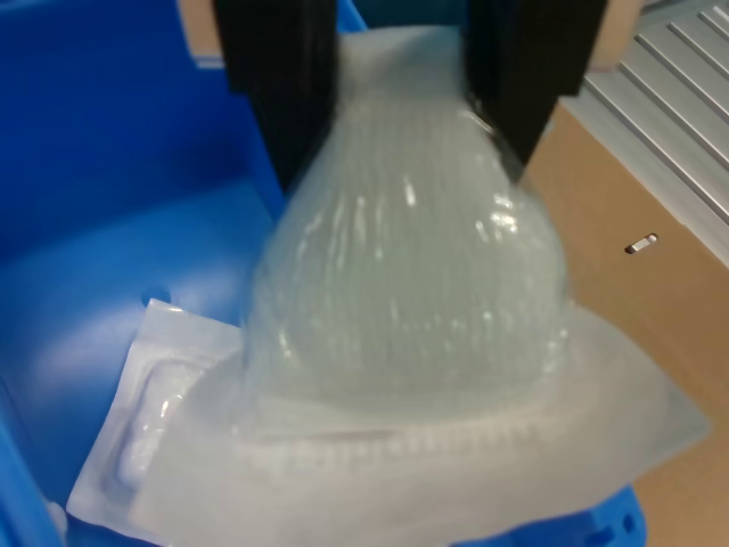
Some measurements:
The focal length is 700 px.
Which is nearest the camera out of the surface at 103,301 and the surface at 665,229? Answer: The surface at 103,301
Please estimate how far the surface at 247,138 lies from the surface at 227,107. Answer: 0.7 in
Give the depth of the surface at 227,107 relative to the camera. Answer: 12.0 in
what depth is the surface at 123,333 at Answer: 11.2 in
